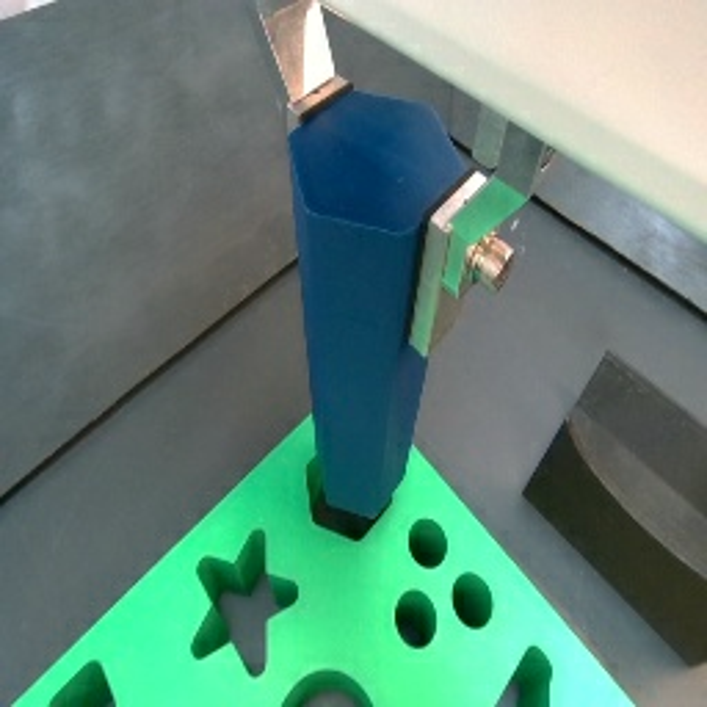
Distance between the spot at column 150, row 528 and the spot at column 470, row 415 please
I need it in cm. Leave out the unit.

24.2

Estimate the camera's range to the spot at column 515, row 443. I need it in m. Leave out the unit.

0.329

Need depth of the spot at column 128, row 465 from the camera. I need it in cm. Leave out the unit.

31.5

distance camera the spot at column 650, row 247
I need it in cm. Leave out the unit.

42.5

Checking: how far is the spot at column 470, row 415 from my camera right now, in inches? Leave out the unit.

13.4

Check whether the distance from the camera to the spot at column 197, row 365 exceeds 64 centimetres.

No

